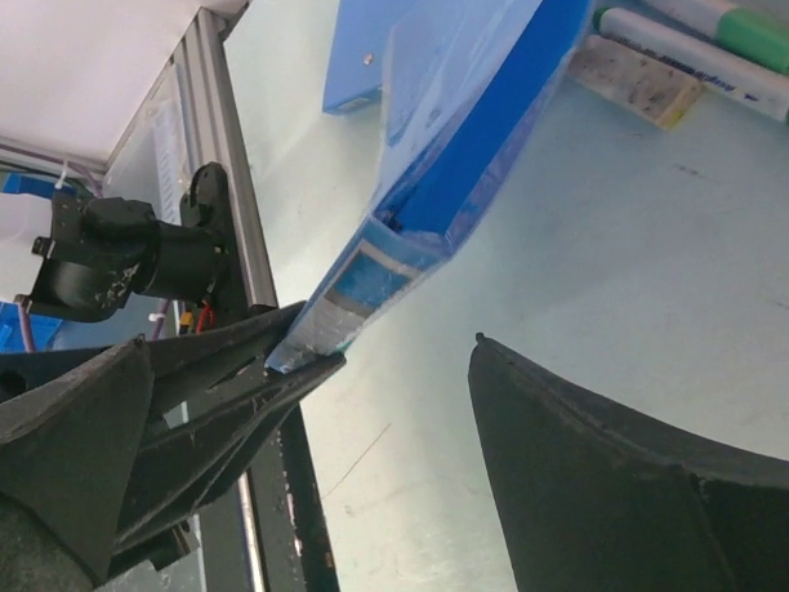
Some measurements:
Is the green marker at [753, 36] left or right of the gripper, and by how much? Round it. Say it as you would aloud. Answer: sixteen centimetres to the right
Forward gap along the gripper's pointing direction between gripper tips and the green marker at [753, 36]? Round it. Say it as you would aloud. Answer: eleven centimetres
